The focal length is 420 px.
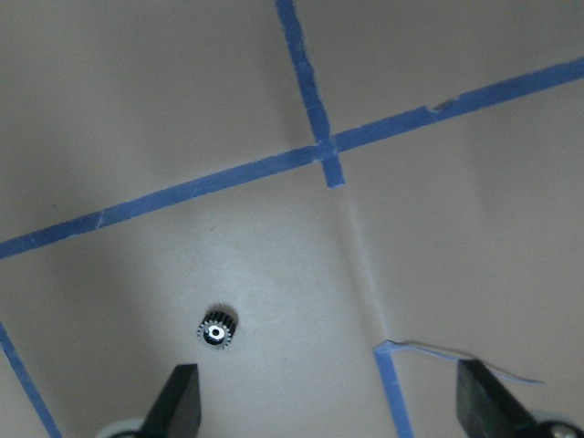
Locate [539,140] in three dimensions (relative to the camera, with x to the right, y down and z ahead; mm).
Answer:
(127, -41, 218)

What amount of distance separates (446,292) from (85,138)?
0.224 meters

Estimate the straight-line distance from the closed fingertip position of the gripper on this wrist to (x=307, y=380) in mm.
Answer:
121

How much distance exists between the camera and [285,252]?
0.248 meters

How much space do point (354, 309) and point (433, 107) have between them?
4.85 inches

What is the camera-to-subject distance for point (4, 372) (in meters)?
0.292

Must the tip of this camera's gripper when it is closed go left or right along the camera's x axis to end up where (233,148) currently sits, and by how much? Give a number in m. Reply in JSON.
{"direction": "left", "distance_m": 0.045}

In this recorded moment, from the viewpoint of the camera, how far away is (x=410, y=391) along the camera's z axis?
268mm

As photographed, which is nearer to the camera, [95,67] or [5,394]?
[95,67]

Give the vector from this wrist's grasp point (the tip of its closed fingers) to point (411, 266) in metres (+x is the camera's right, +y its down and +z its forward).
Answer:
(0.056, -0.030, 0.084)

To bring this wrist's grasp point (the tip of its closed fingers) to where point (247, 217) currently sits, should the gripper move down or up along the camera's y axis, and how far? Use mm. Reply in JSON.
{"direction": "up", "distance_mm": 58}

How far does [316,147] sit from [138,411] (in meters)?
0.218

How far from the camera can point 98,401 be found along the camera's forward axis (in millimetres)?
292

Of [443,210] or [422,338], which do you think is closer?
[443,210]

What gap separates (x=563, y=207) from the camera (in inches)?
8.93

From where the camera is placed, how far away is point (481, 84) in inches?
8.38

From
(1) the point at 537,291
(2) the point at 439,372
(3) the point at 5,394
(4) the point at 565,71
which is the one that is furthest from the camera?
(3) the point at 5,394

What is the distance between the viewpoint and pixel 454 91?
0.705 ft

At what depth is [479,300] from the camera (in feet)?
0.808

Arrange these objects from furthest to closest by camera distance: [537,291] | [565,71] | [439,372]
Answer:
[439,372], [537,291], [565,71]

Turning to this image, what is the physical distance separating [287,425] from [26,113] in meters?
0.250

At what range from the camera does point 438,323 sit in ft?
0.829

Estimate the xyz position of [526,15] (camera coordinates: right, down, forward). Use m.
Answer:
(0.111, -0.098, 0.202)

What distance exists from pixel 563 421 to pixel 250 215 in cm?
23.4

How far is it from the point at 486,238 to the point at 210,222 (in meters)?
0.156

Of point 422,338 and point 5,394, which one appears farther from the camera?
point 5,394

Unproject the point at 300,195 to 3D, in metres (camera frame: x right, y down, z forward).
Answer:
(0.004, -0.013, 0.237)
